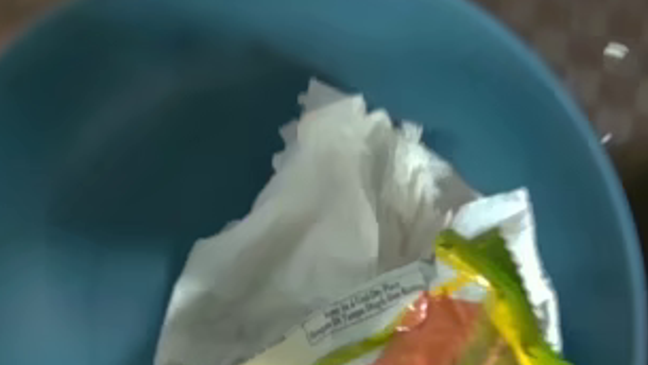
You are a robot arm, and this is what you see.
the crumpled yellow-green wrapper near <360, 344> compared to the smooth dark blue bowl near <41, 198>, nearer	The crumpled yellow-green wrapper
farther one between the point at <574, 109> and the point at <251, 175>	The point at <251, 175>
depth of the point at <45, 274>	8.5 inches
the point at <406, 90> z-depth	8.7 inches
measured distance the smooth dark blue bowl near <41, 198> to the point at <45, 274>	1.0 inches
